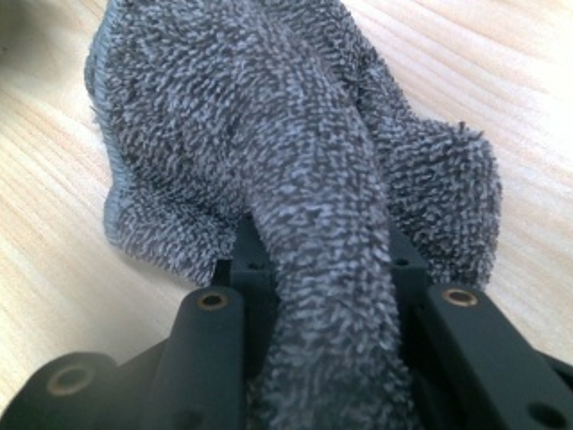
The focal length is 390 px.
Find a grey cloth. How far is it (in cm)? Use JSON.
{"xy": [274, 135], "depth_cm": 8.5}
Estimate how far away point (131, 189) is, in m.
0.10
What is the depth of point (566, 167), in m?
0.13
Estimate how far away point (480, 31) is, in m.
0.15
